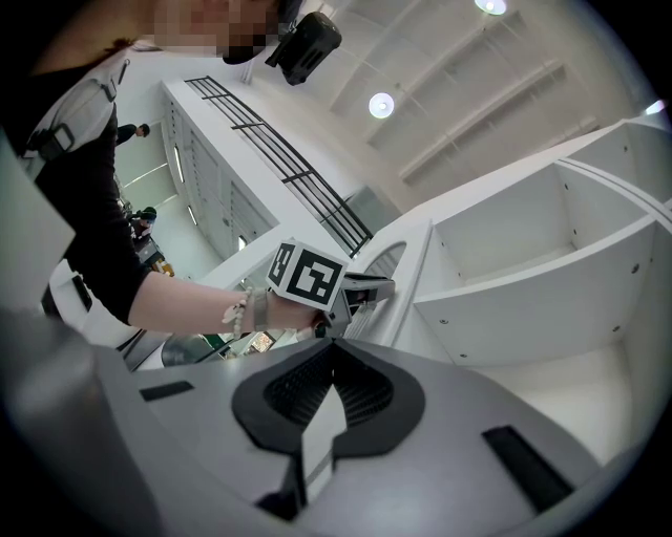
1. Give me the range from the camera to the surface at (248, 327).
The surface at (248, 327) sits about 19.6cm away.
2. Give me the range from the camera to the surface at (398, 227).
The surface at (398, 227) sits about 182.1cm away.
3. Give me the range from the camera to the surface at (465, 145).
The surface at (465, 145) sits about 237.1cm away.
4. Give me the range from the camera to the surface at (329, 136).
The surface at (329, 136) sits about 315.0cm away.
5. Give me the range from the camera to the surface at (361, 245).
The surface at (361, 245) sits about 247.4cm away.
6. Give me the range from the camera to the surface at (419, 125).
The surface at (419, 125) sits about 262.4cm away.
